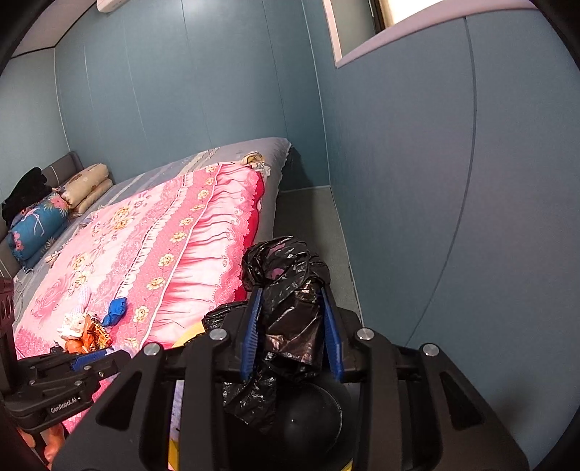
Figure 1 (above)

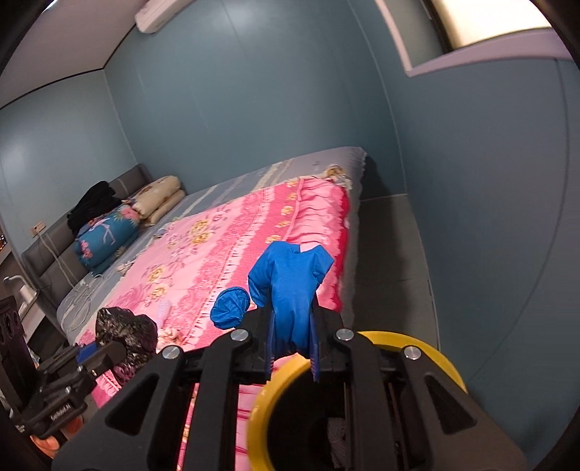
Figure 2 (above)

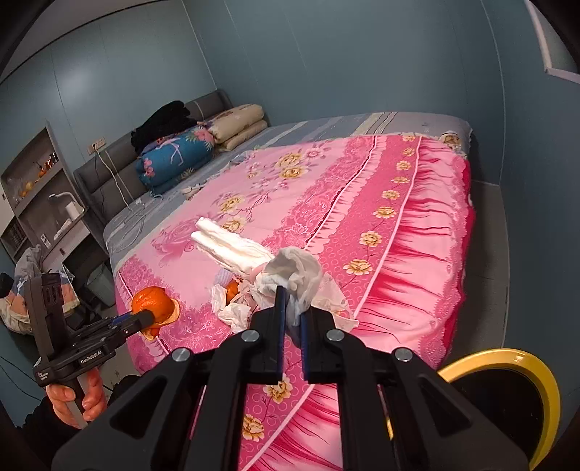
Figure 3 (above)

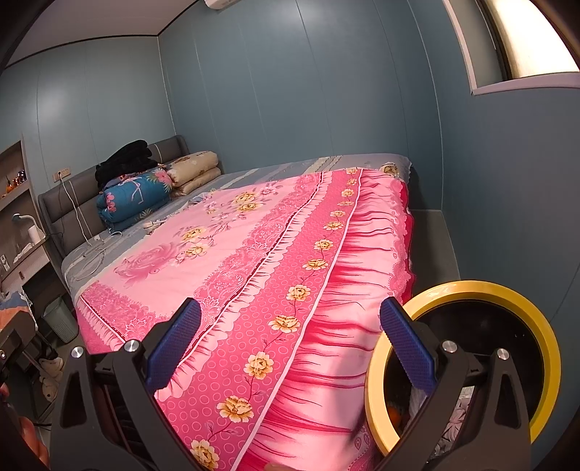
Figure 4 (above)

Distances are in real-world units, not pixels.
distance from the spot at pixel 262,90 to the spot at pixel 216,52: 74.7 cm
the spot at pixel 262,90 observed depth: 164.0 cm
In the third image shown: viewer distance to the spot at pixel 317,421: 22.3 cm
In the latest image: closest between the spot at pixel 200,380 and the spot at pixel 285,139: the spot at pixel 200,380
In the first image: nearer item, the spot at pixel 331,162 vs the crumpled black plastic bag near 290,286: the crumpled black plastic bag near 290,286
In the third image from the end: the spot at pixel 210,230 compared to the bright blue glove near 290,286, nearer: the bright blue glove near 290,286
